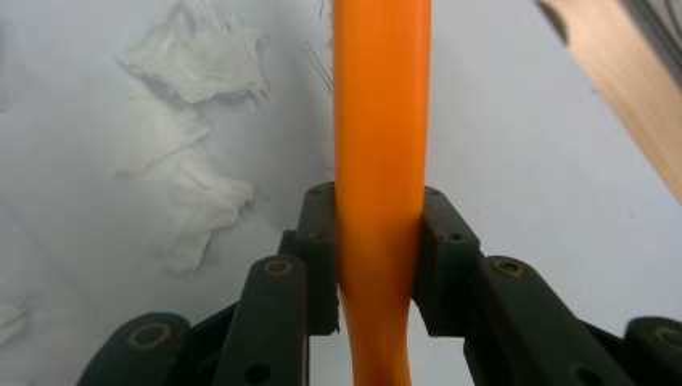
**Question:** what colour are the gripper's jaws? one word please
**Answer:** black

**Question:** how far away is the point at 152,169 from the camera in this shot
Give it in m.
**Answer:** 0.153

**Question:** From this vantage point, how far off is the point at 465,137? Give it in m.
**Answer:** 0.197

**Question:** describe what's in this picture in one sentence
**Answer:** a dark gripper is holding a smooth orange object upright over a white surface, with crumpled white scraps on the left and a light wooden piece in the top right.

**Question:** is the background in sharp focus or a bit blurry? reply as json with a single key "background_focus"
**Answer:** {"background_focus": "a bit blurry"}

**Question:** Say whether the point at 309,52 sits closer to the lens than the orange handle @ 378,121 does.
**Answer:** No.

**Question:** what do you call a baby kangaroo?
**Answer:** a joey

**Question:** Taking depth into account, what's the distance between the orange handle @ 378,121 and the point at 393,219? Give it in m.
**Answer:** 0.024

